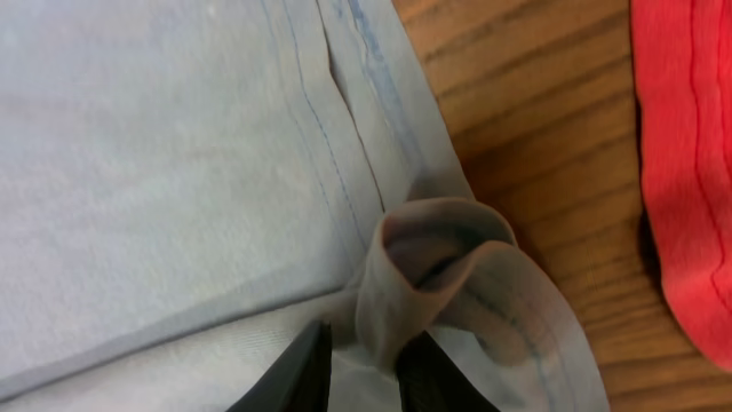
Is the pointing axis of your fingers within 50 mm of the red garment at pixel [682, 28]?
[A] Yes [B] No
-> [B] No
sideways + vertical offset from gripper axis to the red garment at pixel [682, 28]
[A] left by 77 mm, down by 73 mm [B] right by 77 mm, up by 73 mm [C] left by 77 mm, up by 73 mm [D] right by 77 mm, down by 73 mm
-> [B] right by 77 mm, up by 73 mm
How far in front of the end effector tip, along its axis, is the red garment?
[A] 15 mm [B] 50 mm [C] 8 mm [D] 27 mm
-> [D] 27 mm
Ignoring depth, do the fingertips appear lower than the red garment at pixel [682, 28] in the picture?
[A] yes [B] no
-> [A] yes
